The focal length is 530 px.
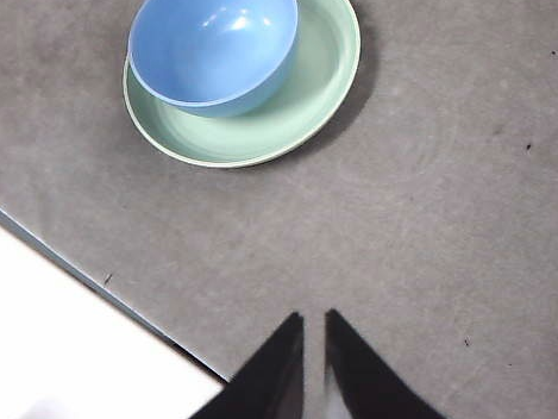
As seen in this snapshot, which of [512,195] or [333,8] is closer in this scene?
[512,195]

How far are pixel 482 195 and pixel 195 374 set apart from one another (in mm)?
239

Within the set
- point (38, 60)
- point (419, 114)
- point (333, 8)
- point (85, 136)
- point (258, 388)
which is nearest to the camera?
point (258, 388)

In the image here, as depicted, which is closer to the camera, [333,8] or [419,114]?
[419,114]

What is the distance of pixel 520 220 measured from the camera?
364 millimetres

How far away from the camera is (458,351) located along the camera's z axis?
34.5 cm

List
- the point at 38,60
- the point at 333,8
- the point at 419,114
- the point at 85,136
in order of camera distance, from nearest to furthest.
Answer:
the point at 419,114 < the point at 333,8 < the point at 85,136 < the point at 38,60

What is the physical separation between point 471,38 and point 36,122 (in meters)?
0.384

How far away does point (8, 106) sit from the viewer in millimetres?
511

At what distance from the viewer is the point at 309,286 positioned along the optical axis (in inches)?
15.14

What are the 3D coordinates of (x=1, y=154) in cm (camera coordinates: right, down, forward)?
(-24.5, -4.9, 49.4)

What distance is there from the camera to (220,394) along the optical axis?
87 mm

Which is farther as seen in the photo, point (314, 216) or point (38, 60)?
point (38, 60)

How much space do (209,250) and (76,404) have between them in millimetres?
141

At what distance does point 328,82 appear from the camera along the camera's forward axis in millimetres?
430

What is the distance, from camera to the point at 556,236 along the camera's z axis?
0.354 metres

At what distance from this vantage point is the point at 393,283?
370 millimetres

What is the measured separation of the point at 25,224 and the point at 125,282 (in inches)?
4.35

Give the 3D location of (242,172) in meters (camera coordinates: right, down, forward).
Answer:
(-0.029, -0.030, 0.430)

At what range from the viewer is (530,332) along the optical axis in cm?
33.9

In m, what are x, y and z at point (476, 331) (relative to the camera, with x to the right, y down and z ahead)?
(0.129, 0.080, 0.347)

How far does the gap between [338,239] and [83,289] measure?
0.658ft

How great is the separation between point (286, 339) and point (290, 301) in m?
0.281
